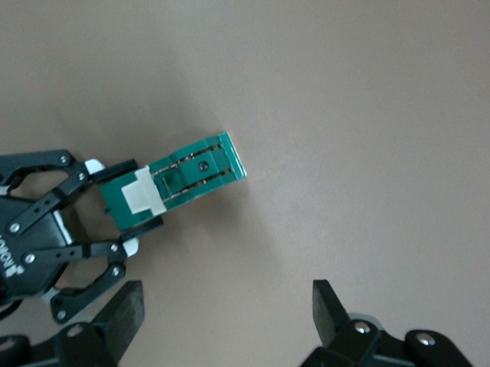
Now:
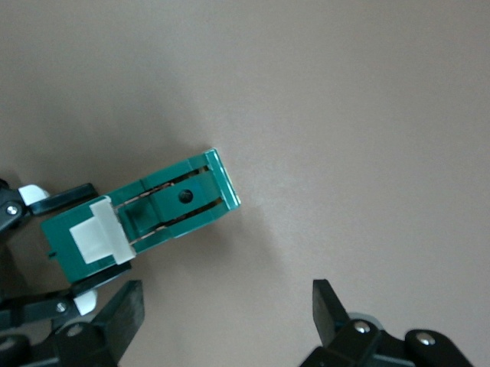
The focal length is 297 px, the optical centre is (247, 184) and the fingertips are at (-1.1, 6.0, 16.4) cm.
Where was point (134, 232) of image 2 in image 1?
[166, 194]
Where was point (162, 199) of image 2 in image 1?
[186, 169]
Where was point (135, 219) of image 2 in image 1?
[166, 184]
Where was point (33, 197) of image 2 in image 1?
[94, 168]
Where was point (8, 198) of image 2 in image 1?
[77, 168]
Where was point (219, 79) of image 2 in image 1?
[230, 78]
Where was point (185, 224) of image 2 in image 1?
[203, 187]
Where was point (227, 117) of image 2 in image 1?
[236, 107]
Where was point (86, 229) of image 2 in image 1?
[133, 189]
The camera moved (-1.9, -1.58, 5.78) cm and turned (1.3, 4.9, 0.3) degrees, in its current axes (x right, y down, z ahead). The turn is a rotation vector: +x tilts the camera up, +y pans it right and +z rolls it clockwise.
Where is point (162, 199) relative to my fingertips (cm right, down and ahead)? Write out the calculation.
Match in image 1: (186, 169)
Lens distortion: small
Corrected for the turn = (186, 169) rotated by (-1.3, -4.9, -0.3) degrees = (159, 176)
Disparity in y = 176 - 199 = -23 px
Pixels from centre = 176 - 184 = -8 px
Depth = (focal length × move down - pixels from centre × move ahead) / disparity = (297 × (-1.58) - (-8) × 5.78) / (-23) = (-469.26 - (-46.24)) / (-23) = -423.02 / (-23) = 18.4 cm
Right of the camera = (x - centre x) × depth / focal length = (162 - 247) × 18.4 / 297 = -5.3 cm
Down from the camera = (y - centre y) × depth / focal length = (199 - 184) × 18.4 / 297 = 0.9 cm
From the fingertips = (right, down, depth) - fingertips = (-5.3, 0.9, 18.4) - (-1.1, 6.0, 16.4) = (-4.2, -5.1, 2.0) cm
Between the fingers? no
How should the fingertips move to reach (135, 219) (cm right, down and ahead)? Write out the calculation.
Match in image 1: (166, 184)
Lens distortion: small
Corrected for the turn = (166, 184) rotated by (-1.3, -4.9, -0.3) degrees = (138, 191)
Disparity in y = 191 - 219 = -28 px
Pixels from centre = 191 - 184 = 7 px
Depth = (focal length × move down - pixels from centre × move ahead) / disparity = (297 × (-1.58) - 7 × 5.78) / (-28) = (-469.26 - 40.46) / (-28) = -509.72 / (-28) = 18.2 cm
Right of the camera = (x - centre x) × depth / focal length = (135 - 247) × 18.2 / 297 = -6.9 cm
Down from the camera = (y - centre y) × depth / focal length = (219 - 184) × 18.2 / 297 = 2.1 cm
From the fingertips = (right, down, depth) - fingertips = (-6.9, 2.1, 18.2) - (-1.1, 6.0, 16.4) = (-5.8, -3.9, 1.8) cm
Between the fingers? no
